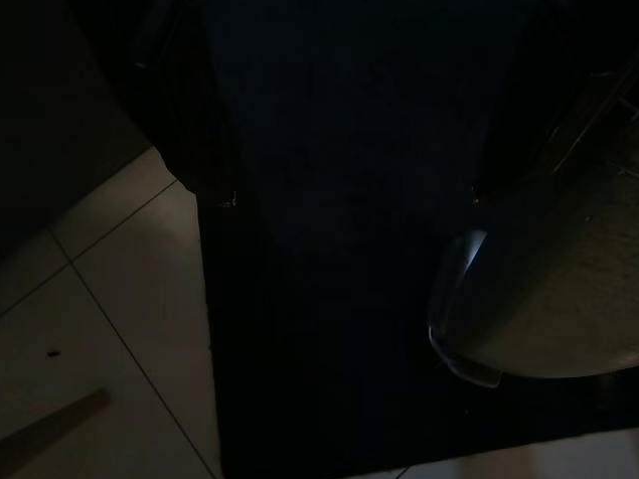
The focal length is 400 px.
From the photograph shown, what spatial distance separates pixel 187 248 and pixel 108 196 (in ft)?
0.696

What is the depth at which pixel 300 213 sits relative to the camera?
2.291ft

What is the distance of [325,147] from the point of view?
0.743m

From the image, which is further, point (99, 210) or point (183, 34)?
point (99, 210)

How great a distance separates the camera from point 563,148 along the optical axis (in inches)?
3.14

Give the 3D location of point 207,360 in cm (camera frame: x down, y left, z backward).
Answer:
(19.4, 17.8, -63.3)

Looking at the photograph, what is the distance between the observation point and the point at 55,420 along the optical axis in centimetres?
52.6

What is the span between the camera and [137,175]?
774mm

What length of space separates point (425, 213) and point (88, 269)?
61.2cm

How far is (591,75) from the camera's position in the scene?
0.220ft

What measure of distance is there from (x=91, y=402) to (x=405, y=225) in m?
0.569

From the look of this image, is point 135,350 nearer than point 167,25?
No

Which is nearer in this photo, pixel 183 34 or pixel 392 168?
pixel 183 34

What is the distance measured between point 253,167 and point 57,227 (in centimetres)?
40.0

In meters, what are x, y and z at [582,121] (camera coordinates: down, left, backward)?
(-0.022, -0.049, -0.073)

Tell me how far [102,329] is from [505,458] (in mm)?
654

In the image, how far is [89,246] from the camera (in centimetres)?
74.3

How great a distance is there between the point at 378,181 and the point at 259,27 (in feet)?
1.456

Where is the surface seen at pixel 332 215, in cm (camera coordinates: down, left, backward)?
(-4.1, -2.3, -69.1)

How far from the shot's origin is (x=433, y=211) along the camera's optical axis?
2.210 ft

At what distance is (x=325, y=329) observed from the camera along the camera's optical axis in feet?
2.038
